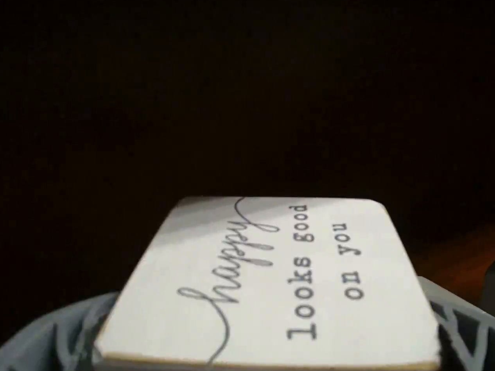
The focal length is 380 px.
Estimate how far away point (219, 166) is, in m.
0.334
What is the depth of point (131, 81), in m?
0.283
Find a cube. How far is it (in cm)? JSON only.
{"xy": [266, 347], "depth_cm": 8.2}
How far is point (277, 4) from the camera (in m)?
0.312
